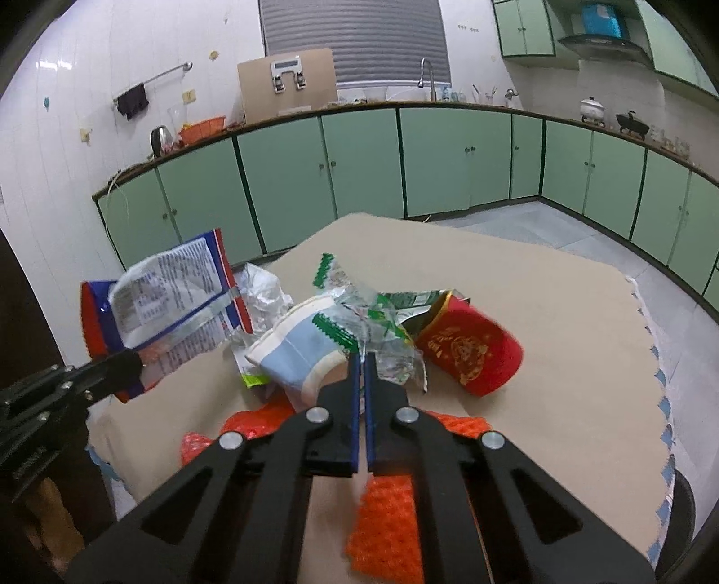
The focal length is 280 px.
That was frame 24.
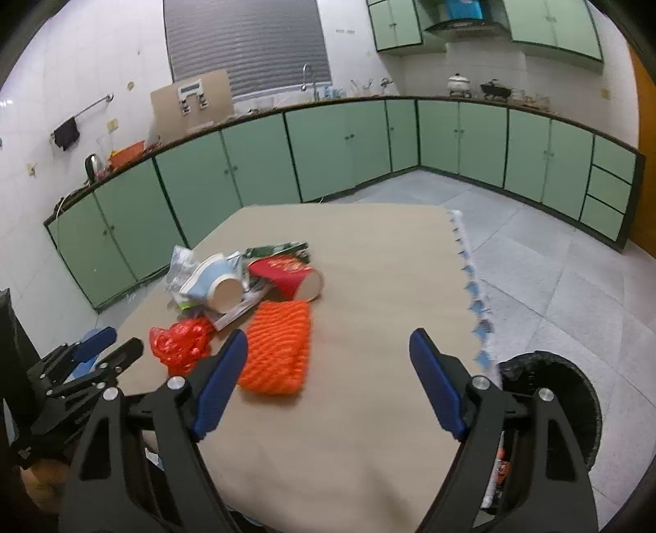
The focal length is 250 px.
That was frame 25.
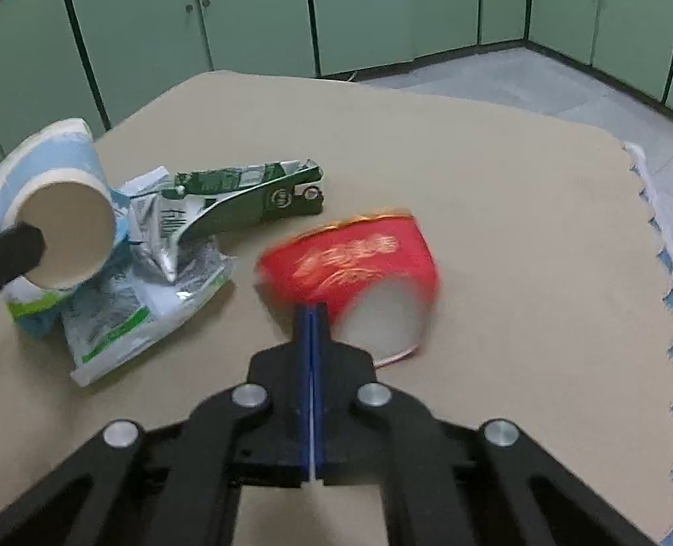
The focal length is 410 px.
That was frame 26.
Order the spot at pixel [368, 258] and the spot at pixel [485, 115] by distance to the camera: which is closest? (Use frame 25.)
spot at pixel [368, 258]
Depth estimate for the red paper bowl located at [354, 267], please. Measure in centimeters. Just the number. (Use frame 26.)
18.7
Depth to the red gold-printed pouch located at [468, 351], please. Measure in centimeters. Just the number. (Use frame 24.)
18.8
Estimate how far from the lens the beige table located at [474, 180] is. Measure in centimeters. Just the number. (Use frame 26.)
29.3
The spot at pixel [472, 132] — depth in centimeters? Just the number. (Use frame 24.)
143.4
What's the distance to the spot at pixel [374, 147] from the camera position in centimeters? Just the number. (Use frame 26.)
33.5
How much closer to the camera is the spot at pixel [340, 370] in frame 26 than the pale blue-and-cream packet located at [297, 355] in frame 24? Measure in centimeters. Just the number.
7.6
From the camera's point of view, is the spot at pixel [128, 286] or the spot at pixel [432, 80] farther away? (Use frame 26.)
spot at pixel [432, 80]
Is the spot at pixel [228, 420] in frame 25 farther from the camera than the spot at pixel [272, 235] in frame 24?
no
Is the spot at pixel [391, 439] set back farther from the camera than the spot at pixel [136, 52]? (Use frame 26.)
no
